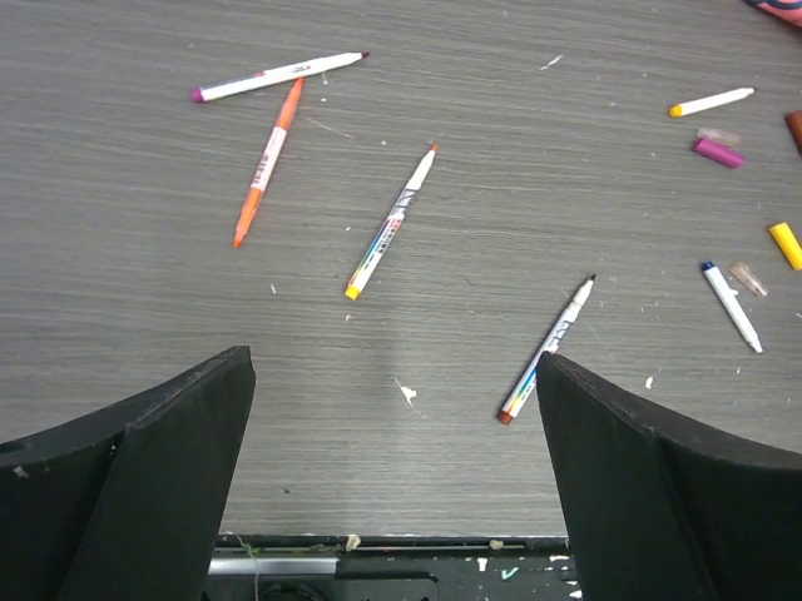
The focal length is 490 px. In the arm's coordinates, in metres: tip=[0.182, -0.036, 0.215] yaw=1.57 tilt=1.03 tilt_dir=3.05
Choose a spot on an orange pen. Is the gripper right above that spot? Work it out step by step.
Orange pen: at (268, 159)
Spot straight below the gripper: (356, 366)
Error right in the picture ≈ -0.065 m
Error up in the picture ≈ 0.146 m
Picture right, in the arm's axes = (cos(yaw), sin(yaw)) = (cos(1.57), sin(1.57)) = (0.001, 1.000)
Picture up, in the arm's axes = (-sin(yaw), cos(yaw)) = (-1.000, 0.001)
Move = error right × picture right + error up × picture up = -0.065 × (0.001, 1.000) + 0.146 × (-1.000, 0.001) = (-0.146, -0.065) m
Target = tip + move = (0.182, -0.036) + (-0.146, -0.065) = (0.036, -0.101) m
Distance to move = √((-0.146)² + (-0.065)²) = 0.160 m
Lined up (within 0.02 m)? 0.160 ≥ 0.02, so no
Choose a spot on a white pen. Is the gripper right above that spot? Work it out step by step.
White pen: at (711, 272)
Spot straight below the gripper: (356, 366)
Error right in the picture ≈ 0.283 m
Error up in the picture ≈ 0.076 m
Picture right, in the arm's axes = (cos(yaw), sin(yaw)) = (cos(1.57), sin(1.57)) = (0.001, 1.000)
Picture up, in the arm's axes = (-sin(yaw), cos(yaw)) = (-1.000, 0.001)
Move = error right × picture right + error up × picture up = 0.283 × (0.001, 1.000) + 0.076 × (-1.000, 0.001) = (-0.076, 0.283) m
Target = tip + move = (0.182, -0.036) + (-0.076, 0.283) = (0.106, 0.247) m
Distance to move = √((-0.076)² + 0.283²) = 0.293 m
Lined up (within 0.02 m)? 0.293 ≥ 0.02, so no
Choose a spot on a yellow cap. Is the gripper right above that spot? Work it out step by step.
Yellow cap: at (783, 243)
Spot straight below the gripper: (356, 366)
Error right in the picture ≈ 0.352 m
Error up in the picture ≈ 0.103 m
Picture right, in the arm's axes = (cos(yaw), sin(yaw)) = (cos(1.57), sin(1.57)) = (0.001, 1.000)
Picture up, in the arm's axes = (-sin(yaw), cos(yaw)) = (-1.000, 0.001)
Move = error right × picture right + error up × picture up = 0.352 × (0.001, 1.000) + 0.103 × (-1.000, 0.001) = (-0.103, 0.352) m
Target = tip + move = (0.182, -0.036) + (-0.103, 0.352) = (0.079, 0.316) m
Distance to move = √((-0.103)² + 0.352²) = 0.367 m
Lined up (within 0.02 m)? 0.367 ≥ 0.02, so no
